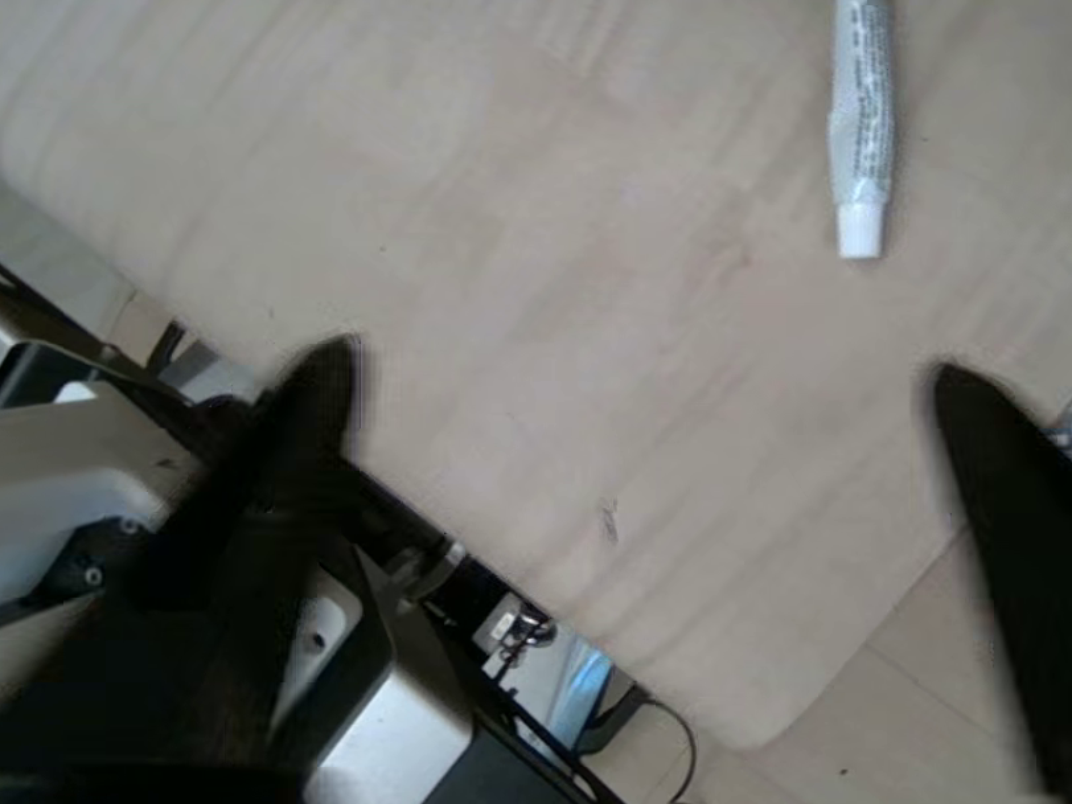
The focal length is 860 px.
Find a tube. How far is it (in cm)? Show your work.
Location: (862, 106)
Edges: (831, 90), (895, 90)
Apparent size = 895 - 831 = 64 px
Physical size: about 1.5 cm
Distance = focal length * physical size / apparent size = 860 * 1.5 / 64 = 20.2 cm
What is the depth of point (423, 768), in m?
0.41
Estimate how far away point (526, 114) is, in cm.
22.1
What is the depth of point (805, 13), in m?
0.20
